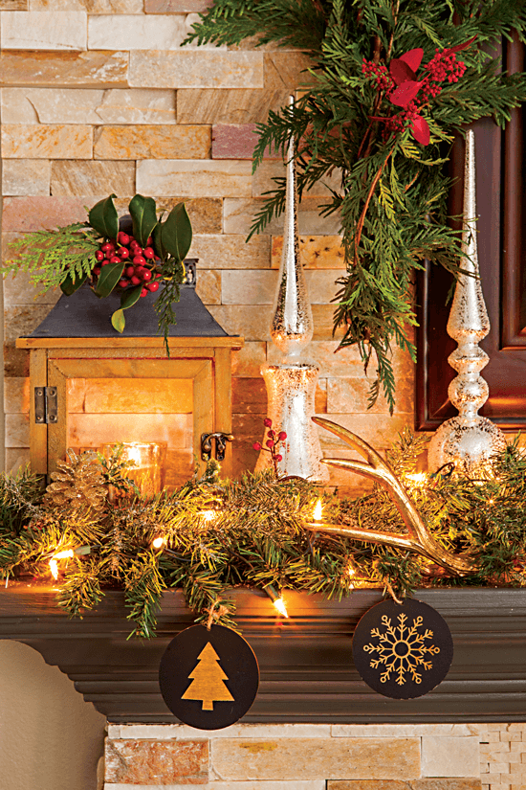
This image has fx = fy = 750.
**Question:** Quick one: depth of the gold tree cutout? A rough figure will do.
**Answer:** about 70 centimeters

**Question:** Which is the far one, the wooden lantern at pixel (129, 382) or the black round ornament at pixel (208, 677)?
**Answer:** the wooden lantern

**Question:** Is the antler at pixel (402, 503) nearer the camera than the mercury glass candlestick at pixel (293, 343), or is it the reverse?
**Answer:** the antler

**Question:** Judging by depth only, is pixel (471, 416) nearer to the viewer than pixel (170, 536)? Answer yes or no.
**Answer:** no

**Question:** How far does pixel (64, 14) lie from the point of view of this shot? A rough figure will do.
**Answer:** about 93 centimeters

